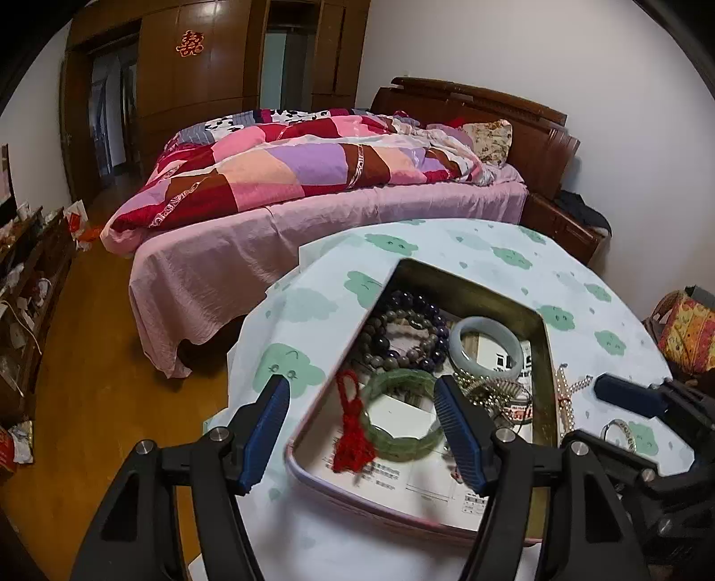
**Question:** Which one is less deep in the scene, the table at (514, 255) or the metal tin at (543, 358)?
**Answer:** metal tin

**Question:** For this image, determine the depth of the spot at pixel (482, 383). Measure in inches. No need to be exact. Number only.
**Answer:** 7

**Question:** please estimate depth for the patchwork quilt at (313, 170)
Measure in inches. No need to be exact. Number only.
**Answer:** 30

